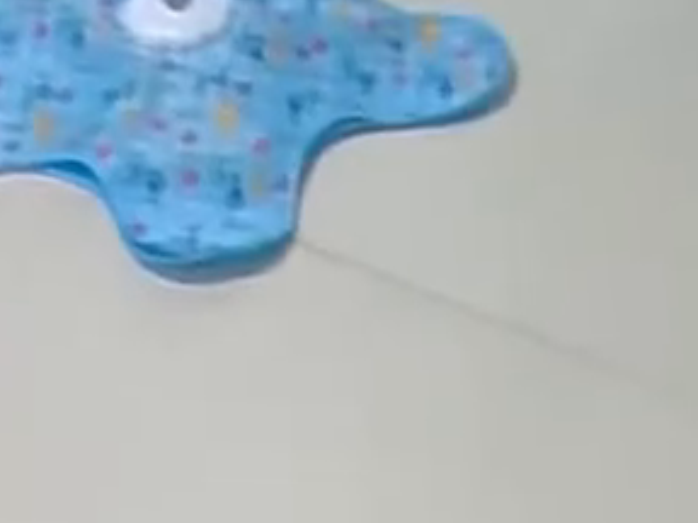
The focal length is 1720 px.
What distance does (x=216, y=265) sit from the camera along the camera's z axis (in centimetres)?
138.4

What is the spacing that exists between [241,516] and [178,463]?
69mm

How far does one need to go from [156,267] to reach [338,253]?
0.153 meters

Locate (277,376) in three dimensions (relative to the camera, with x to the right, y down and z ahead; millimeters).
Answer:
(-59, 94, 1411)

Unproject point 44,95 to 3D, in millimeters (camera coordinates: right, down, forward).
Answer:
(-259, -142, 1447)

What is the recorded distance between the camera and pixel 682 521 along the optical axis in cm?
140.0

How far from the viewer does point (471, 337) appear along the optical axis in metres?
1.390

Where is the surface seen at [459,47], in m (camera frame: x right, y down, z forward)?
(0.095, -0.187, 1.509)

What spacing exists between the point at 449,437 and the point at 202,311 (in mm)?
227

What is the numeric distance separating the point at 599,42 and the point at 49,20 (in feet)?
1.580

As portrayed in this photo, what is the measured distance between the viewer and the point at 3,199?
4.679 ft

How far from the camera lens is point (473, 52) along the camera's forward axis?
1.500 m

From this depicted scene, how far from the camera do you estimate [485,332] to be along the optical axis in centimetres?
139.2

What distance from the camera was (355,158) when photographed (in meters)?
1.450

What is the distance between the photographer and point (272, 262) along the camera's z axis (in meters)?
1.367

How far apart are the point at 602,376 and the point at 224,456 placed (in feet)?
1.041

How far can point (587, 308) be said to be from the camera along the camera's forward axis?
142.9 cm
